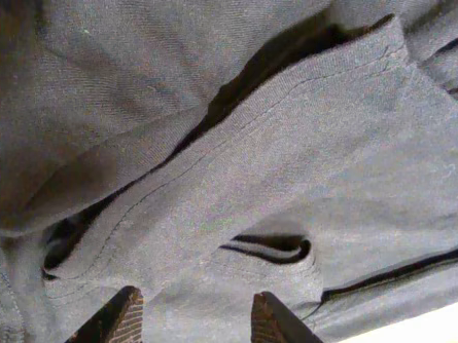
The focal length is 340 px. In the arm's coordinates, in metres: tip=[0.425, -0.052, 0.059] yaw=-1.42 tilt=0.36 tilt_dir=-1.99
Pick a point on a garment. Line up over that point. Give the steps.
Garment: pixel (209, 152)
Spot straight below the gripper: (153, 176)
Gap right in the image ≈ 0.025 m
Gap up in the image ≈ 0.007 m
Image right, in the arm's axes = (cos(yaw), sin(yaw)) = (cos(-1.42), sin(-1.42)) = (0.150, -0.989)
Image up, in the arm's axes = (-sin(yaw), cos(yaw)) = (0.989, 0.150)
Move = gap right × image right + gap up × image up = 0.025 × (0.150, -0.989) + 0.007 × (0.989, 0.150) = (0.011, -0.024) m
Target = tip + move = (0.425, -0.052) + (0.011, -0.024) = (0.436, -0.076) m
Length of the move = √(0.011² + (-0.024)²) = 0.026 m
Lined up before the move (within 0.02 m)? 0.026 ≥ 0.02, so no
